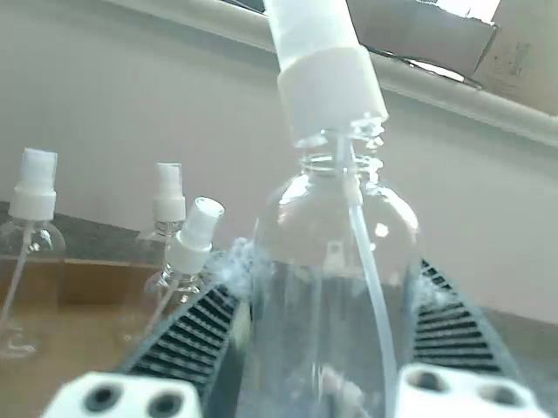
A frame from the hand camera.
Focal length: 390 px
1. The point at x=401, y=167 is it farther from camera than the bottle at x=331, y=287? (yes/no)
yes
